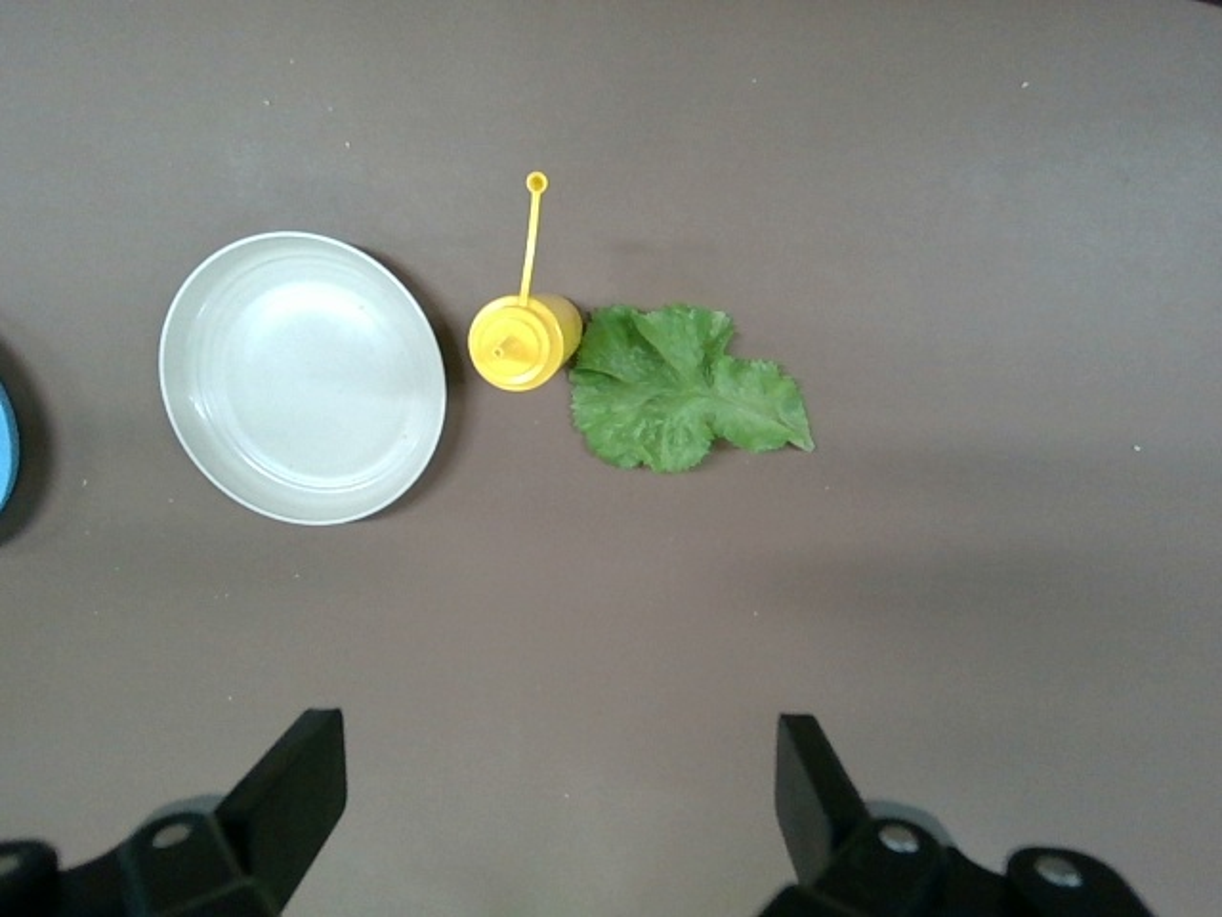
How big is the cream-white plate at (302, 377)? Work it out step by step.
True size ≈ 19.9 cm
Edge pixels: (194, 271), (409, 486)
Apparent size = √((409 - 194)² + (486 - 271)²) = 304 px
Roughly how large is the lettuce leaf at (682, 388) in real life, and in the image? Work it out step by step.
True size ≈ 15.1 cm
Edge pixels: (573, 388), (797, 388)
Apparent size = 797 - 573 = 224 px
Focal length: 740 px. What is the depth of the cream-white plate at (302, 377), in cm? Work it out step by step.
Depth = focal length · true size / apparent size = 740 · 19.9 / 304 = 48.4 cm
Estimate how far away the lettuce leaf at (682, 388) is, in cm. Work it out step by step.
Depth = focal length · true size / apparent size = 740 · 15.1 / 224 = 49.9 cm
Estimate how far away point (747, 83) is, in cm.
46.2
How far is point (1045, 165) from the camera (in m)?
0.46
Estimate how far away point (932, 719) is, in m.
0.55
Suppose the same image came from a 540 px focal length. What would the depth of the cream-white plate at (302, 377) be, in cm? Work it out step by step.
Depth = focal length · true size / apparent size = 540 · 19.9 / 304 = 35.3 cm
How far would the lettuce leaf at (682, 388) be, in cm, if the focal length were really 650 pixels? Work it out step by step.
Depth = focal length · true size / apparent size = 650 · 15.1 / 224 = 43.8 cm
